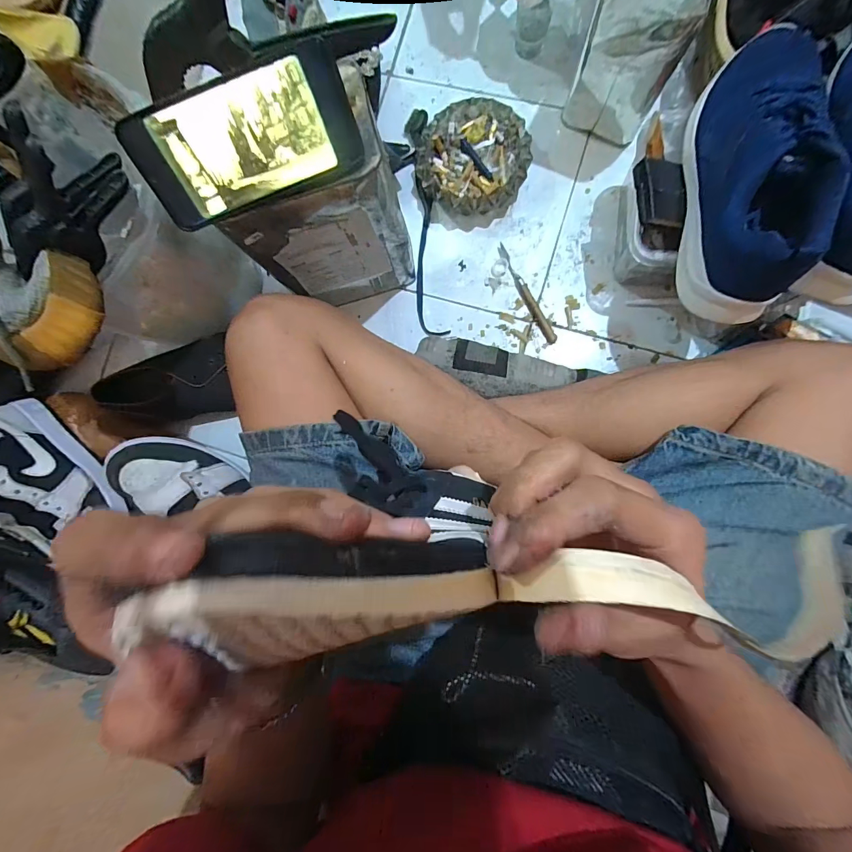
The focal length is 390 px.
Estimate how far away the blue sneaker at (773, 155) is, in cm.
36.6
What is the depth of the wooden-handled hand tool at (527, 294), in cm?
53.3
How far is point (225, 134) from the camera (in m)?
0.302
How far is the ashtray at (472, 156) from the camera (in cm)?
53.3
